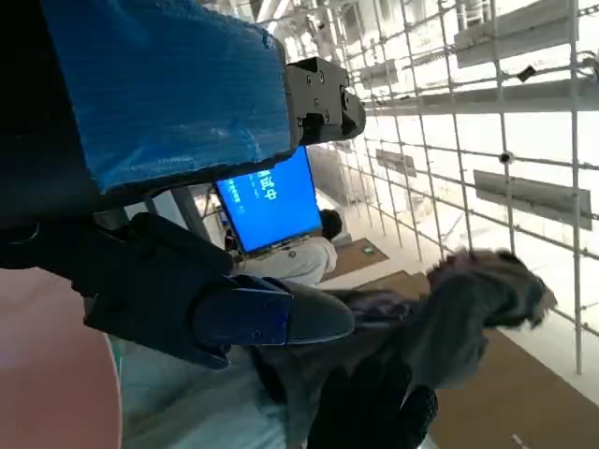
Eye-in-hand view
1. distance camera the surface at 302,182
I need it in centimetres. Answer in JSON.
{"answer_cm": 136}
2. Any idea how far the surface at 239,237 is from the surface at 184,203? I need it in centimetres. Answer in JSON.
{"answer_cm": 28}
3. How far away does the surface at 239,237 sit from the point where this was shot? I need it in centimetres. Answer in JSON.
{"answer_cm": 136}
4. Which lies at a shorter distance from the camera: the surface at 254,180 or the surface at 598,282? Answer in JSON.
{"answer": "surface at 254,180"}
